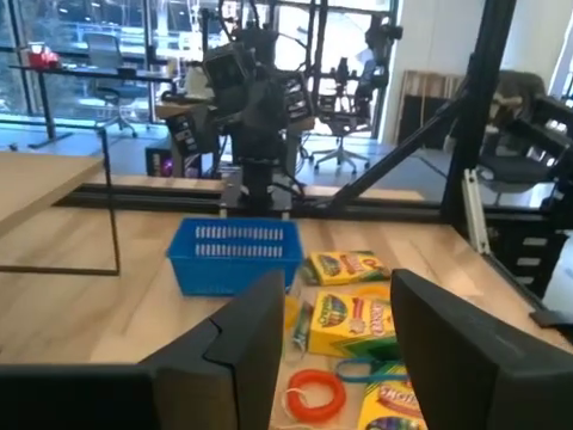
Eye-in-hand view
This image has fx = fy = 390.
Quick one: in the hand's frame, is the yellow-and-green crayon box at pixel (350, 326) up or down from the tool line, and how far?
175 mm down
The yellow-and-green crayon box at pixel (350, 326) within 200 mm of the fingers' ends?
no
